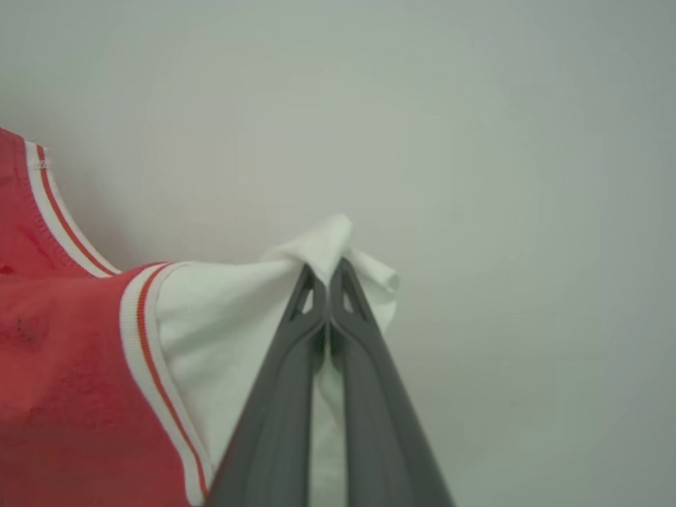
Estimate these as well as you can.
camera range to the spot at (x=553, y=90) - 212 mm
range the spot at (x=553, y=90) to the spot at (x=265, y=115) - 187 mm
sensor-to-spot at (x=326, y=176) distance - 259 mm
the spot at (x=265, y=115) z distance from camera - 251 mm
